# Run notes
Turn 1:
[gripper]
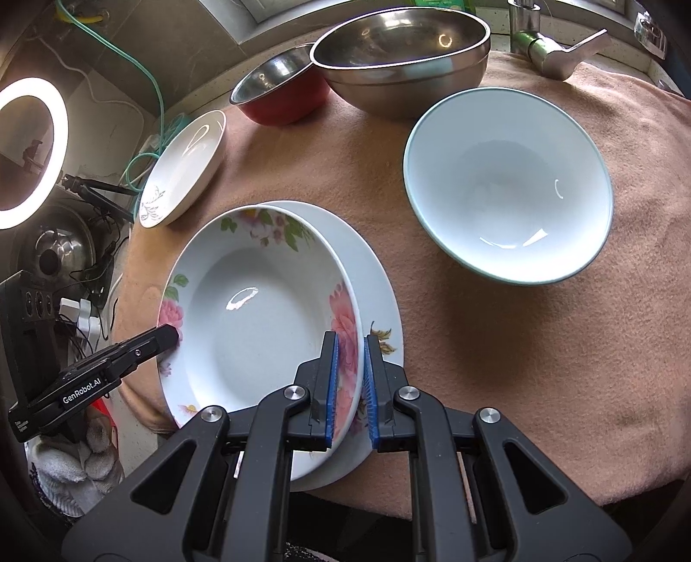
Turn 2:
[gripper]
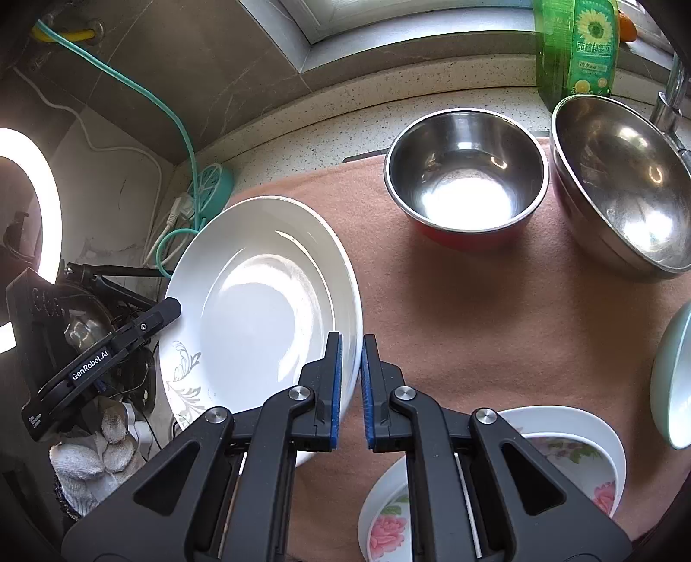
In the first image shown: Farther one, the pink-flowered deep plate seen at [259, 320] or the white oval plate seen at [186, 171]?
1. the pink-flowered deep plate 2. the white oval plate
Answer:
2
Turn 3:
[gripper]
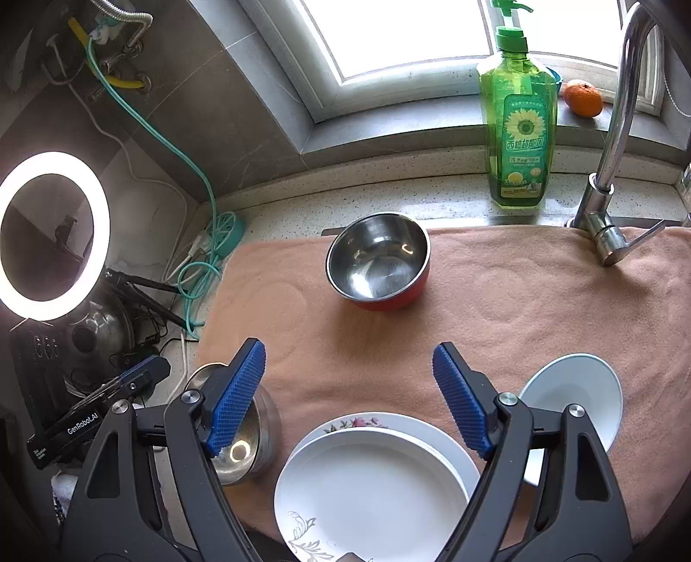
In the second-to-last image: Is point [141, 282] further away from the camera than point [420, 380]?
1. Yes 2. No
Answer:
1
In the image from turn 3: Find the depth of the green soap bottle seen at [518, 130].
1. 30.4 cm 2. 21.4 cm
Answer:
2
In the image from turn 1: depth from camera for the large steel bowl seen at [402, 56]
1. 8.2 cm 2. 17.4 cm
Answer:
2
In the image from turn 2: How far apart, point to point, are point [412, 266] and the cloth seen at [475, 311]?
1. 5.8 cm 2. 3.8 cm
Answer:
1
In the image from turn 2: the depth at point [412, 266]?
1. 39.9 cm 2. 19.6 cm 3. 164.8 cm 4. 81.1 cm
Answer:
2
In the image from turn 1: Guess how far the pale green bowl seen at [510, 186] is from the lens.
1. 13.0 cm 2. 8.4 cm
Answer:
1
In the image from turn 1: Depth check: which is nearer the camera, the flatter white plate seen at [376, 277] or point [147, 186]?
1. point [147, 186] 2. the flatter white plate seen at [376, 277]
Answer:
2
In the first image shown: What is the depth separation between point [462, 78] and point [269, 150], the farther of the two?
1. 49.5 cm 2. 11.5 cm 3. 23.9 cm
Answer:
2
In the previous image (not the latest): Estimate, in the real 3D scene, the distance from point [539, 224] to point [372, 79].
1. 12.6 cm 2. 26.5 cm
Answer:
2
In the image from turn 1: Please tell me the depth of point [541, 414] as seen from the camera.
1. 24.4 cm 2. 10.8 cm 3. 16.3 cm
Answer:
2
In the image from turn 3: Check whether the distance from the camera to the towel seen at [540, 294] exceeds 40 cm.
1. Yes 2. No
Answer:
2
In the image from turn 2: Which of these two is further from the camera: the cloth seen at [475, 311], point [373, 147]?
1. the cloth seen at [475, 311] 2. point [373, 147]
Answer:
2
